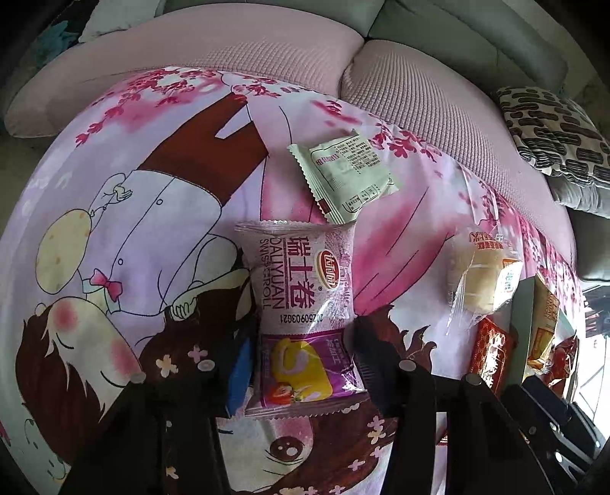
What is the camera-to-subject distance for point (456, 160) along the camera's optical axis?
236mm

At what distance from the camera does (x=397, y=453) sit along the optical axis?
41mm

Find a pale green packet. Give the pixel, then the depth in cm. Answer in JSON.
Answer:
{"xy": [345, 179], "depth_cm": 13.7}

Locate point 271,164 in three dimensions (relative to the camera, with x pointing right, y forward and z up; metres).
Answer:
(-0.022, 0.145, 0.065)

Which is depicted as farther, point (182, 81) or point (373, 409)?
point (182, 81)

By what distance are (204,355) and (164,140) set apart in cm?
15.2

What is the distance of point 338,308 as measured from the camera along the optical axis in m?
0.100

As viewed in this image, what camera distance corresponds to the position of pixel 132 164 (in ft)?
0.405

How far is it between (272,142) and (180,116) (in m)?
0.086

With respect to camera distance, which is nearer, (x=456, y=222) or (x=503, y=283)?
(x=503, y=283)

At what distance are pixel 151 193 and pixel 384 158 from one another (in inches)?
7.15

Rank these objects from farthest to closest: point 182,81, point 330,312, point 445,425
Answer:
point 182,81, point 445,425, point 330,312

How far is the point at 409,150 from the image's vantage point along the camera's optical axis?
0.193 meters

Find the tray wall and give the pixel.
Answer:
[520, 324]

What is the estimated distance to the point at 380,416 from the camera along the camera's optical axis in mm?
117

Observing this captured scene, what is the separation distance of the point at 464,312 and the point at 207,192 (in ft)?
0.643

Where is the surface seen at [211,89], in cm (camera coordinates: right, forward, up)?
(-8.8, 16.6, 16.5)

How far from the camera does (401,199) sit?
17.0cm

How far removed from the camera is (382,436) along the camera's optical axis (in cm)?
11.3
